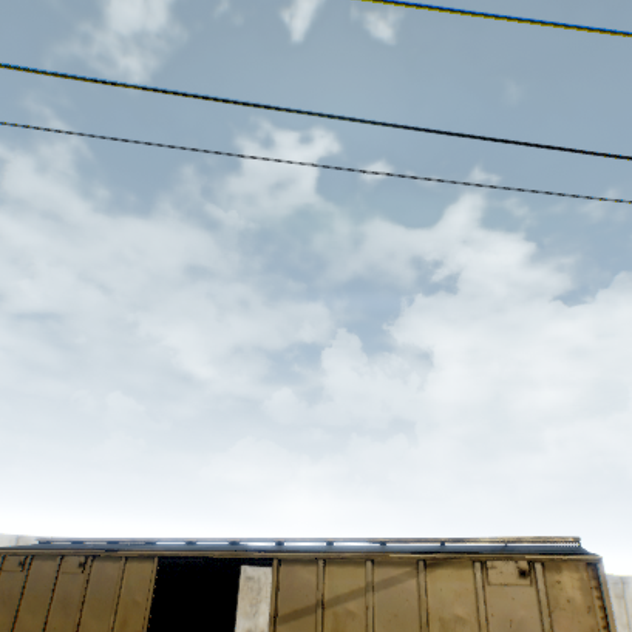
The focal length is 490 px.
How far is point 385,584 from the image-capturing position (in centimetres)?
768

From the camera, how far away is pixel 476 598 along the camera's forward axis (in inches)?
281

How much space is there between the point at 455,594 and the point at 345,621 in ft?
6.00

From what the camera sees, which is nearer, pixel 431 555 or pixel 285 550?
pixel 431 555

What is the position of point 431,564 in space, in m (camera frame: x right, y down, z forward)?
(1.85, 4.00, 7.58)

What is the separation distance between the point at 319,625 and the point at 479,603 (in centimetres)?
259

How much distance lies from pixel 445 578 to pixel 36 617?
8431 millimetres

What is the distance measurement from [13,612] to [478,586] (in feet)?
31.4

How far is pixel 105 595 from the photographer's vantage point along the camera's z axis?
9.42 m

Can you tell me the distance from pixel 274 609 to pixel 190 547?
260 centimetres

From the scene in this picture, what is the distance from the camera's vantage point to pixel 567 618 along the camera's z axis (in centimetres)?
661

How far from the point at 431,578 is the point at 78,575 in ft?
23.9

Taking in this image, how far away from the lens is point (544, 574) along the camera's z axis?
6.97 m

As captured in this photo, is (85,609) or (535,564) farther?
(85,609)

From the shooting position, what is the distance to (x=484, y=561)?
7.33 meters

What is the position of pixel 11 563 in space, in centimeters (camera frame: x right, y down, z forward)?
(-676, 557, 1062)

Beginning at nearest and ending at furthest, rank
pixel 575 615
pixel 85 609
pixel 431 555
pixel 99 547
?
1. pixel 575 615
2. pixel 431 555
3. pixel 85 609
4. pixel 99 547

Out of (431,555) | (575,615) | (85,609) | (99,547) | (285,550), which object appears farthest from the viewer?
(99,547)

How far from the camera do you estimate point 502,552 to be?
7358 mm

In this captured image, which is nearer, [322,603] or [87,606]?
[322,603]

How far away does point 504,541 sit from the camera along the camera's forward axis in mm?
8545

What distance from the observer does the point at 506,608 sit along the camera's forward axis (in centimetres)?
694

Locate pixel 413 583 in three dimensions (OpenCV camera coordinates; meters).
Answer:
(1.55, 4.29, 7.54)
